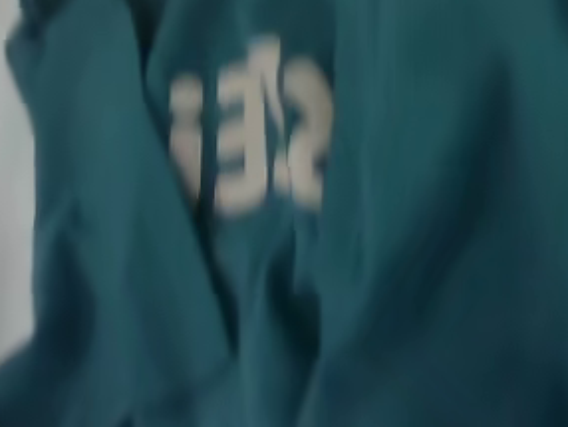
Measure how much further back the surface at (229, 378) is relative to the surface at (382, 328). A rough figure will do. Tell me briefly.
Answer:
Close to 10 cm.
